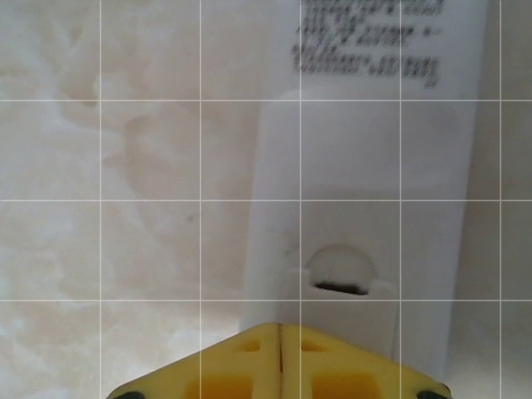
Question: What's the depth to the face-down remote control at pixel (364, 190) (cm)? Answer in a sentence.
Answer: That's 9.3cm.

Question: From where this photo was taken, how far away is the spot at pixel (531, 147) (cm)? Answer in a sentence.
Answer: It's roughly 10.1cm from the lens.

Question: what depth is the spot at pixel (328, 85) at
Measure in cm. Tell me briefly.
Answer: Maybe 9.3cm.

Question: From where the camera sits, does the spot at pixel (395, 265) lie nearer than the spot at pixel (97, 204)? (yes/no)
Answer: Yes.

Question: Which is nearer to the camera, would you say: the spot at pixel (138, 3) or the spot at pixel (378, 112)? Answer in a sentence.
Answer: I'd say the spot at pixel (378, 112).

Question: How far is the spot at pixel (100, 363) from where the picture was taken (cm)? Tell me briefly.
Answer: Around 13.5cm.

